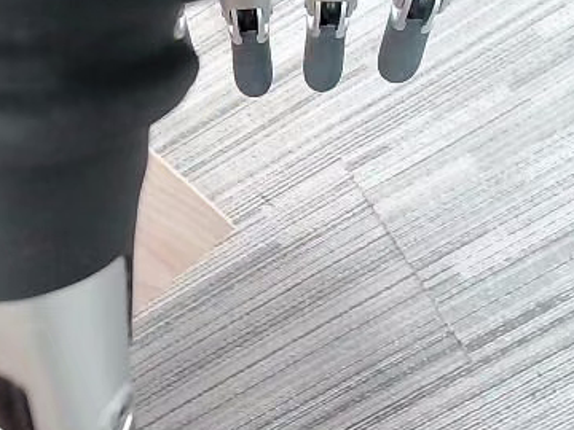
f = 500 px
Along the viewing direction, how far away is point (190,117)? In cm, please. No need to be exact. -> 70
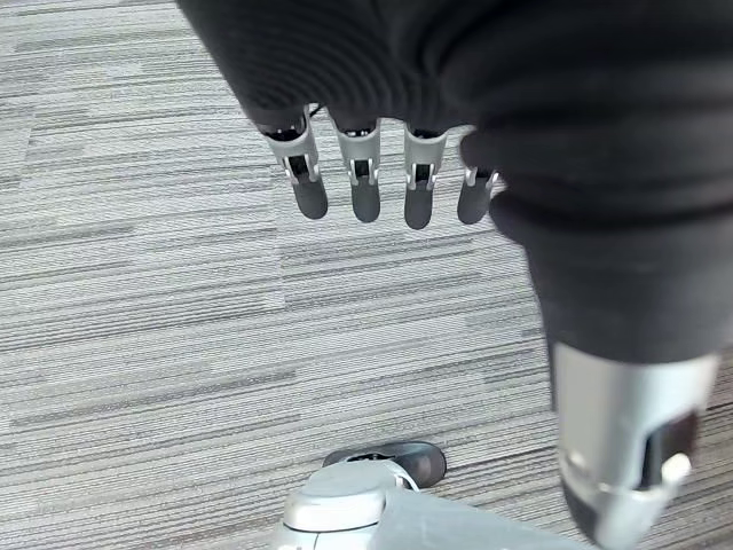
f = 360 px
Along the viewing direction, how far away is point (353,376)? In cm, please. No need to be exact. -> 54
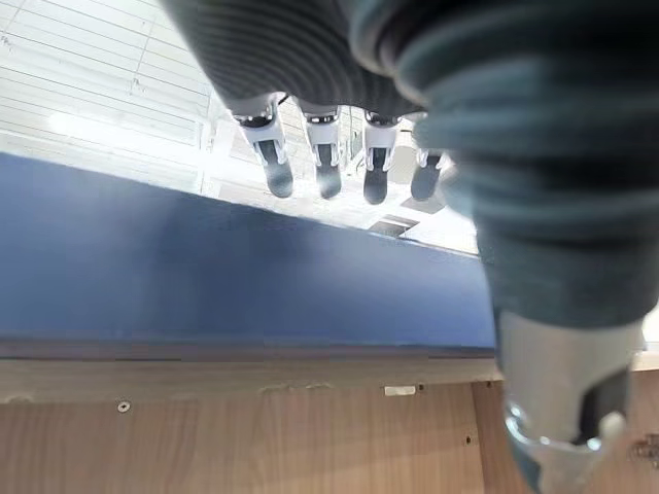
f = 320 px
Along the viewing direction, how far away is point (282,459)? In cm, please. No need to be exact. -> 36
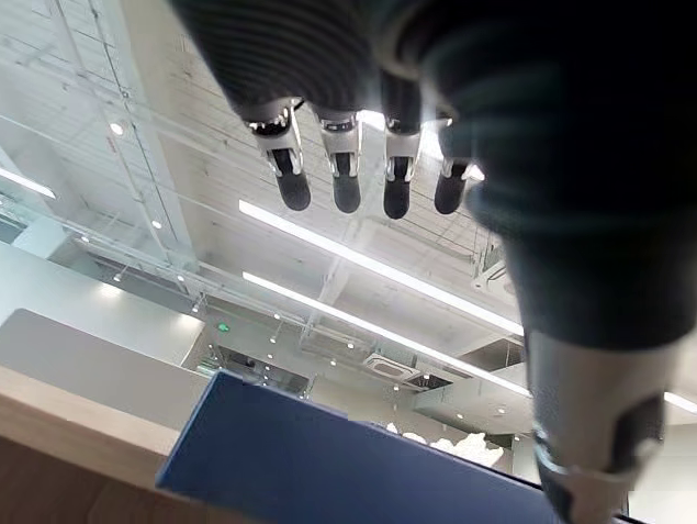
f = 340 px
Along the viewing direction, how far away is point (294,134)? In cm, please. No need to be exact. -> 14
